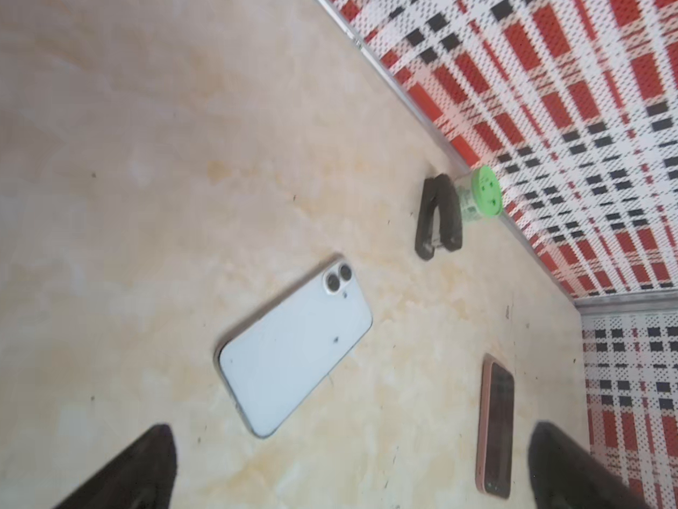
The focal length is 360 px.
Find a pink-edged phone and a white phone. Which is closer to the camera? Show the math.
Pink-edged phone: pixel (497, 380), depth ~ 49.5 cm
White phone: pixel (278, 357), depth ~ 27.3 cm
Compare the depths: 27.3 < 49.5
Answer: white phone
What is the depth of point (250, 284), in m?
0.28
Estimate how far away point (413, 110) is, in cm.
54.1
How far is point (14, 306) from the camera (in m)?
0.18
